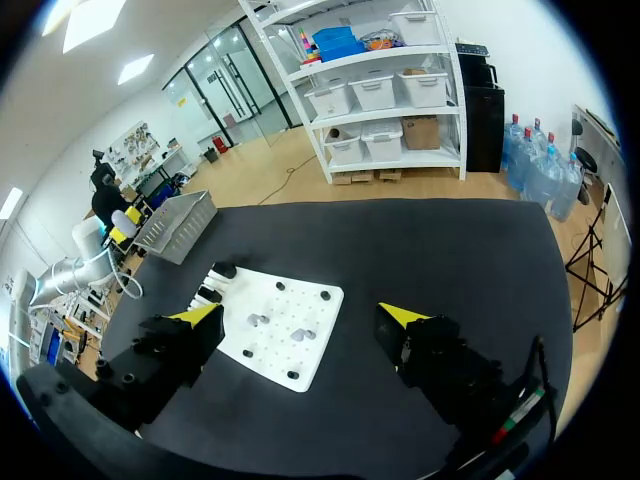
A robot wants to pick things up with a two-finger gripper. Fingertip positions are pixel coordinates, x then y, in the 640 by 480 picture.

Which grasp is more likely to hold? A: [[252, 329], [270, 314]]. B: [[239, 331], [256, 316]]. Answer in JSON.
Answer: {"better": "A", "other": "slips"}

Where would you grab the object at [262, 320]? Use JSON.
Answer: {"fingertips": [[253, 336], [269, 309]]}

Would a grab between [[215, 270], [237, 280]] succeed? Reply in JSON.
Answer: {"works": true}

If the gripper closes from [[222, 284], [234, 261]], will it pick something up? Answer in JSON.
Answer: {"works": true}

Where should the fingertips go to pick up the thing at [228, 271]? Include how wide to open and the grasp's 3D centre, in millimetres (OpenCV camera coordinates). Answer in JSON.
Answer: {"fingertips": [[221, 282], [233, 262]], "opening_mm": 47, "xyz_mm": [-157, 78, 395]}

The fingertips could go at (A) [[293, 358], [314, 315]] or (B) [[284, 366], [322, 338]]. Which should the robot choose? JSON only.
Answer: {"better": "A", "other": "misses"}

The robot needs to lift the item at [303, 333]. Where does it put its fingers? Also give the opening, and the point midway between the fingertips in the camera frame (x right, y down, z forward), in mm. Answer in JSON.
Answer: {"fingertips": [[300, 326], [309, 346]], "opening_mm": 34, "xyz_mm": [-3, 137, 257]}

